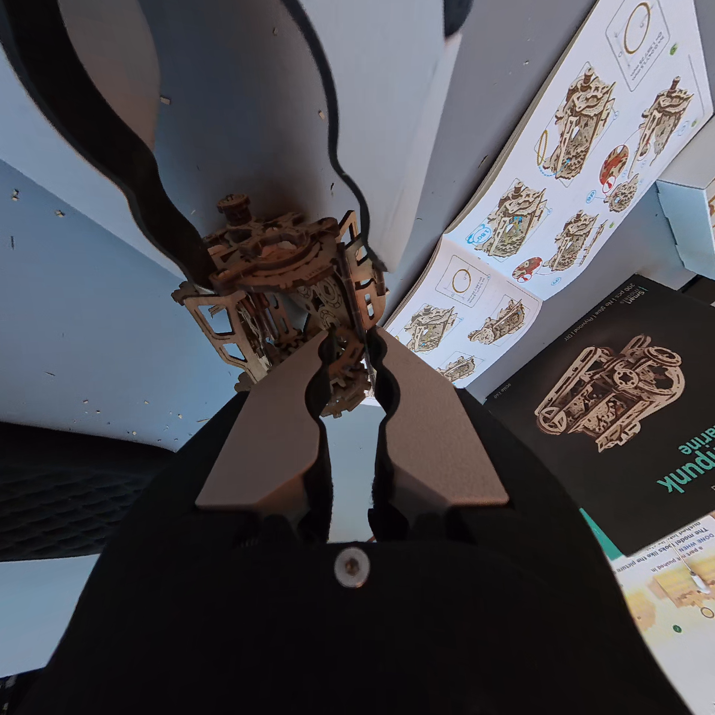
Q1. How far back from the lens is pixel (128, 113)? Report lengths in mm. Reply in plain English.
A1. Pixel (128, 113) is at a depth of 76mm.

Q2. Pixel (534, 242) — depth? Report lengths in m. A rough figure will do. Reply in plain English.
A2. Pixel (534, 242) is at a depth of 0.21m.

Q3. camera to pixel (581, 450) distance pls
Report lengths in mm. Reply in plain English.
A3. The z-distance from the camera to pixel (581, 450) is 275mm.

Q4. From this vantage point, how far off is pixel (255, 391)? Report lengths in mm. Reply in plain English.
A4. Pixel (255, 391) sits 94mm from the camera.

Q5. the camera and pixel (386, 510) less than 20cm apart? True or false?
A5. false

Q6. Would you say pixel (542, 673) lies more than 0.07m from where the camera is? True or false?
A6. false

